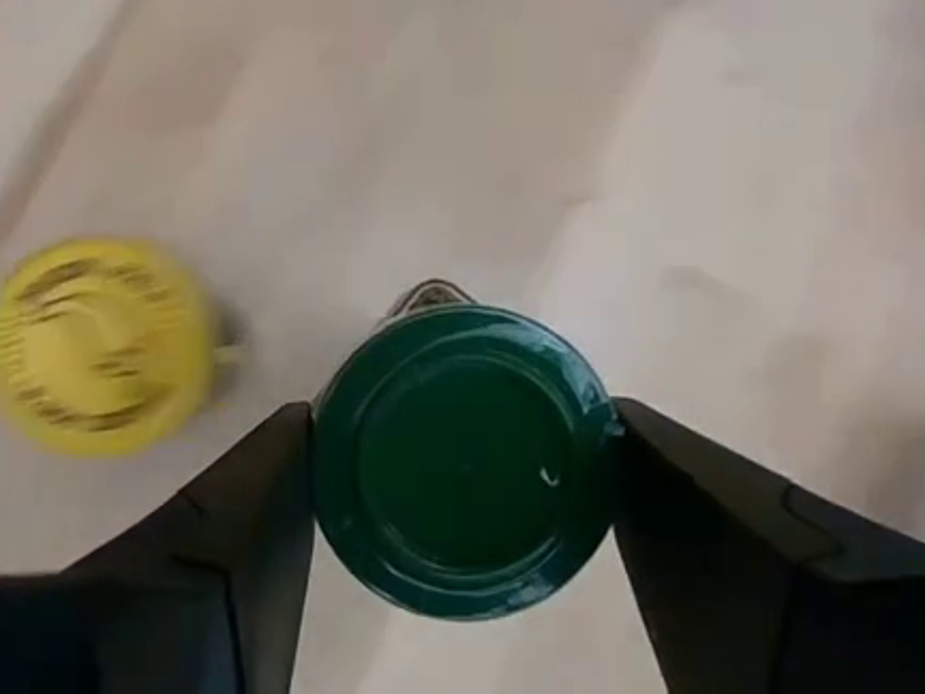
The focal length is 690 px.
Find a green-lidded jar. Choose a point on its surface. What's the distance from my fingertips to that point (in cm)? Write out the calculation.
Where the fingertips would meet: pixel (454, 430), depth ~ 10.9 cm
Green-lidded jar: pixel (463, 418), depth ~ 9.5 cm
Forward = object depth - fingertip depth = 9.5 - 10.9 = -1.4 cm
Right of the fingertips ~ 0.0 cm
Down from the fingertips ~ -0.4 cm
Total distance = sqrt(forward**2 + right**2 + down**2) = sqrt((-1.4)**2 + 0.0**2 + (-0.4)**2) = 1.5 cm
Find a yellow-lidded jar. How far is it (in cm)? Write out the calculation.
Pixel: (97, 322)
Edge pixels: (99, 238), (99, 455)
Span in the image = 455 - 238 = 217 px
True span ~ 4.8 cm
Distance = focal length * true span / span in the image = 690 * 4.8 / 217 = 15.3 cm
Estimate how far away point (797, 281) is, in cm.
28.8
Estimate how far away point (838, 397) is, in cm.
28.6
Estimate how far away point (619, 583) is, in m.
0.269
